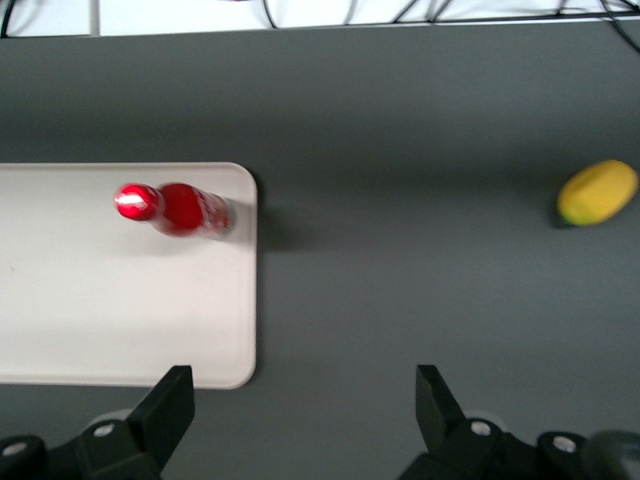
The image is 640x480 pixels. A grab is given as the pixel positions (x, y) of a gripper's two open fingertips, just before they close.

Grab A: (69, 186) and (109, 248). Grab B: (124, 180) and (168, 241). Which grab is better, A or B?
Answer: B

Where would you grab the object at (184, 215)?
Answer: [[155, 239], [170, 179]]

